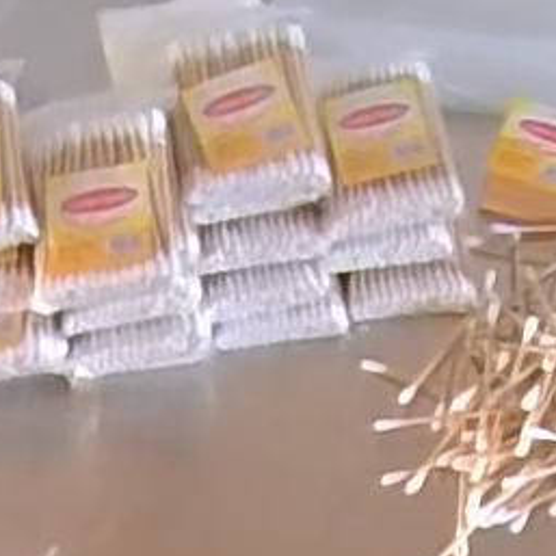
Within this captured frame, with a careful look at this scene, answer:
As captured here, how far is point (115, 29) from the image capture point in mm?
579

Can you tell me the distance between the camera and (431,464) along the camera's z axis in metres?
0.511

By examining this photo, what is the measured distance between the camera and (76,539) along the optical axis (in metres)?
0.504

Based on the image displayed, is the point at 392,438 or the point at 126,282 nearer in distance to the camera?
the point at 126,282

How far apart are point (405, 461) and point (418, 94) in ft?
0.493

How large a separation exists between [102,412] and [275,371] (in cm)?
7.6

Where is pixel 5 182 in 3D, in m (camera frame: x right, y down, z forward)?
(-0.101, -0.035, 0.484)

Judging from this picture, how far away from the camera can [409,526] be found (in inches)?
19.73

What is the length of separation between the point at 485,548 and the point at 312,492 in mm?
73

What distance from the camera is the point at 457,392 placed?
20.73 inches

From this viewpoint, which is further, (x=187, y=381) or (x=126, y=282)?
(x=187, y=381)

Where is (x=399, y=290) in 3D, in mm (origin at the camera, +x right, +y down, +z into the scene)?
(51, 6, 541)

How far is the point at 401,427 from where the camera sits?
20.42 inches

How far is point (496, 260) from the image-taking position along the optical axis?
0.556m

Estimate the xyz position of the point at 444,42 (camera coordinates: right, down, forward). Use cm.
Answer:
(7.9, -11.1, 61.4)

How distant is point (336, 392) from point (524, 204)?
120 mm

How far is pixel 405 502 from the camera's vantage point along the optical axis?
50.6 cm

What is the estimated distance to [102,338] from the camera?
0.509 m

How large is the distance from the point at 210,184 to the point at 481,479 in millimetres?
155
